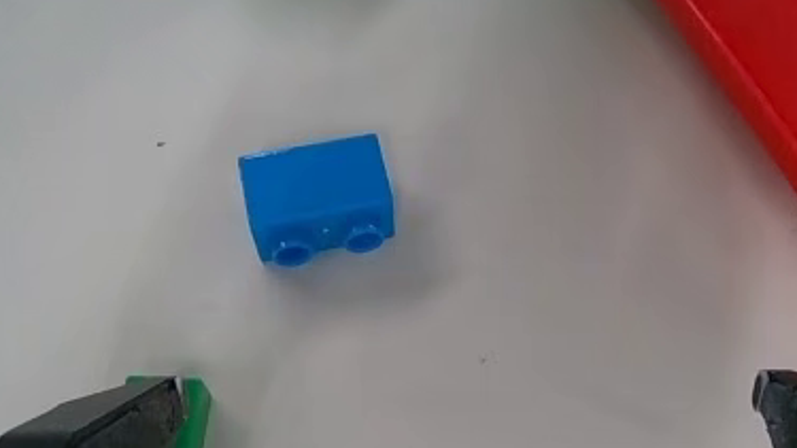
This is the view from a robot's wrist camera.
### Does the width of the small blue block exceed 4.9 centimetres?
No.

### How far into the scene is the small blue block, counting from the camera? [cm]
17.8 centimetres.

